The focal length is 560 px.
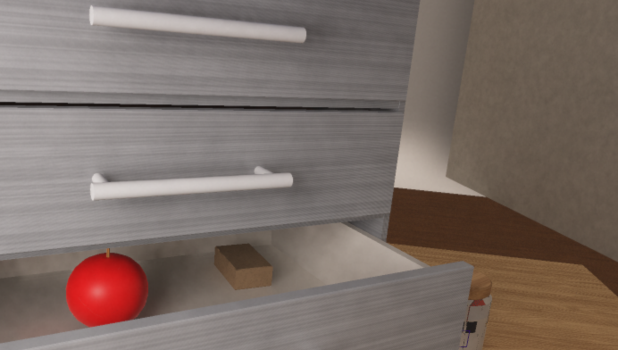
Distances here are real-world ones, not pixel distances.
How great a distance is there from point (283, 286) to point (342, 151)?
185mm

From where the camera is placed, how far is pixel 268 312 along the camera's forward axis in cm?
34.4

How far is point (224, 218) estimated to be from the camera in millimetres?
429

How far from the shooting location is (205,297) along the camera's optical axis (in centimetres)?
54.2

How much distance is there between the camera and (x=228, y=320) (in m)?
0.329

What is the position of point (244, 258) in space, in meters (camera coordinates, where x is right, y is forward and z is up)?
(-0.069, 0.589, -0.089)

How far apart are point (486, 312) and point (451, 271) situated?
26.7 cm

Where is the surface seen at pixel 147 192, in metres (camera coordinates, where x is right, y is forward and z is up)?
(-0.103, 0.354, -0.011)

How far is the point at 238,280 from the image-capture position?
0.563 meters

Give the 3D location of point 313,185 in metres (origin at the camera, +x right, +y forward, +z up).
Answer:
(0.004, 0.468, -0.009)

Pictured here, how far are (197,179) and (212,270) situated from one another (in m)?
0.257

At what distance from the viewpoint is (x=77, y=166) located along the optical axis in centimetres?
36.0

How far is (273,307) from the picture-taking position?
34.5 centimetres

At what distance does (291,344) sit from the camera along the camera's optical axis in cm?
36.1

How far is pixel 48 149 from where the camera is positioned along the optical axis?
348mm
